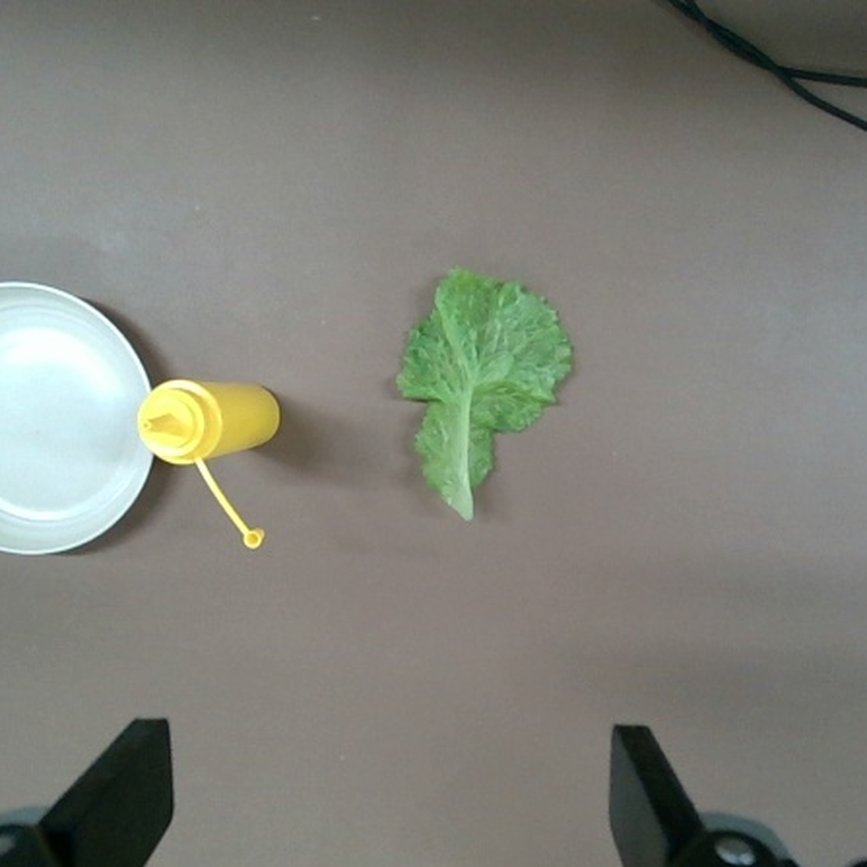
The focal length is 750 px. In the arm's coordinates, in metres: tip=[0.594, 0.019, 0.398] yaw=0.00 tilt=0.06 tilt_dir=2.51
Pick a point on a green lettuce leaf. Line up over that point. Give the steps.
Green lettuce leaf: pixel (487, 359)
Going straight down, the gripper lands at: (451, 508)
Offset right in the image: about 0.026 m
Offset up in the image: about 0.105 m
Image right, in the arm's axes = (cos(yaw), sin(yaw)) = (cos(0.00), sin(0.00)) = (1.000, 0.000)
Image up, in the arm's axes = (-sin(yaw), cos(yaw)) = (0.000, 1.000)
Move = offset right * image right + offset up * image up = 0.026 * (1.000, 0.000) + 0.105 * (0.000, 1.000) = (0.026, 0.105) m
New position = tip + move = (0.594, 0.019) + (0.026, 0.105) = (0.620, 0.124) m
Distance to move = sqrt(0.026^2 + 0.105^2) = 0.108 m
Lined up to begin with (within 0.02 m)? 0.108 >= 0.02, so no
